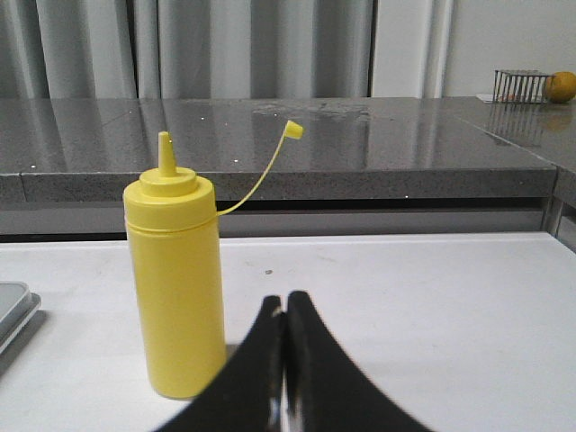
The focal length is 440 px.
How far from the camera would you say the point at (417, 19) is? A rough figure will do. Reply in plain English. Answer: Its depth is about 108cm.
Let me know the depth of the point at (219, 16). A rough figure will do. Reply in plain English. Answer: 113cm, roughly.
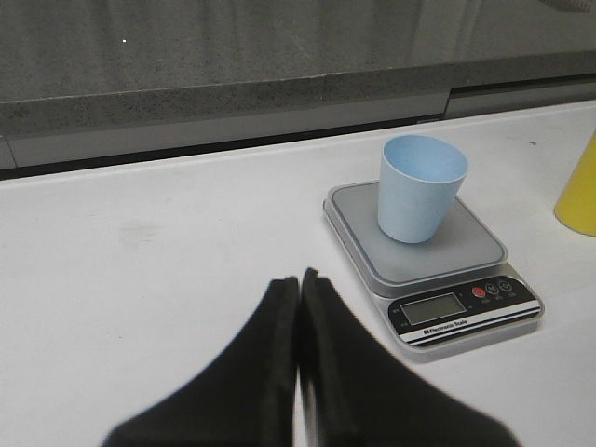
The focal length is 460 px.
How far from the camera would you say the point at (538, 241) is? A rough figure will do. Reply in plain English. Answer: Its depth is about 51cm.
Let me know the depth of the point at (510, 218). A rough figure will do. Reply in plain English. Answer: 54cm, roughly.
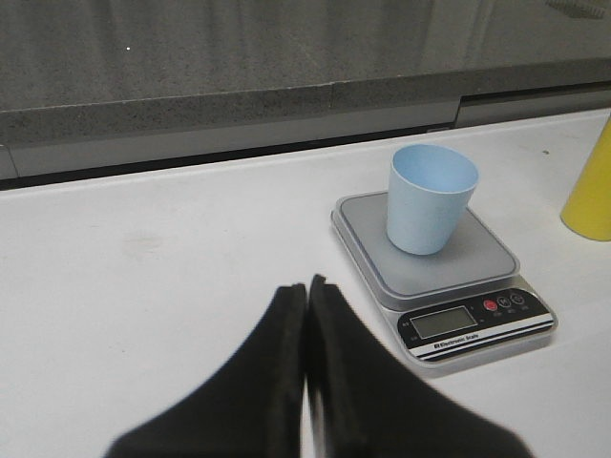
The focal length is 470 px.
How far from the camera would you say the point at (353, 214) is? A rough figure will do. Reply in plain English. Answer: Its depth is about 48cm.
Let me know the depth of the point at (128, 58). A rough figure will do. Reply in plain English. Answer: 60cm, roughly.
